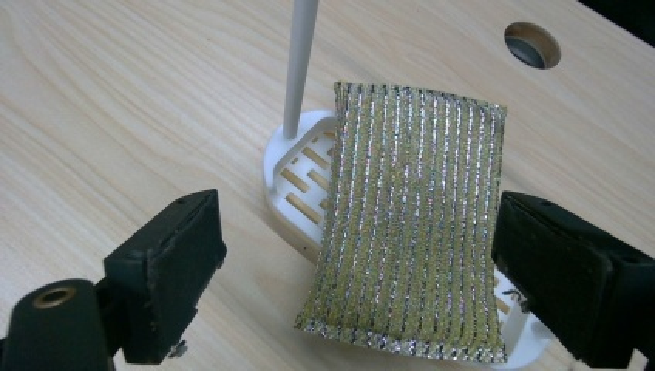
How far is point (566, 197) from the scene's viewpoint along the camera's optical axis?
22.2cm

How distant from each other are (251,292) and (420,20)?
0.774ft

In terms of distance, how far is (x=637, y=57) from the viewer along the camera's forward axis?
28.5 cm

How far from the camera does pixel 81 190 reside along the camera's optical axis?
0.177 meters

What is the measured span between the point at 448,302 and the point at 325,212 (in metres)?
0.073

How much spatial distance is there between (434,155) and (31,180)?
209mm

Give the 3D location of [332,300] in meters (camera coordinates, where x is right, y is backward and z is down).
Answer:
(0.003, -0.147, 0.050)

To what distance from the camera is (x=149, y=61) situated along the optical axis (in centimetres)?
21.3

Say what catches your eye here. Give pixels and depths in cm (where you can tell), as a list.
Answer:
- scouring sponge (413,224): 15.7 cm
- hoop (300,65)

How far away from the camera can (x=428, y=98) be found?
170 millimetres

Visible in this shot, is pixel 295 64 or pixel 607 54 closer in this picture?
pixel 295 64

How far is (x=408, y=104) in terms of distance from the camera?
0.555 ft

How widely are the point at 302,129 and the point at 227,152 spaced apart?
5.0cm

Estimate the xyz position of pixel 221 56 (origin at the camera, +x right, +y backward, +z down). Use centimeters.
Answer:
(-7.0, -22.3, -8.6)

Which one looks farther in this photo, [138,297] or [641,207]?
[641,207]

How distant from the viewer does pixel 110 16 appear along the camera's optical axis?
0.728 ft

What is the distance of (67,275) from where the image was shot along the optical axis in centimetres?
16.1

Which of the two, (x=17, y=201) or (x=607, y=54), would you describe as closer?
(x=17, y=201)
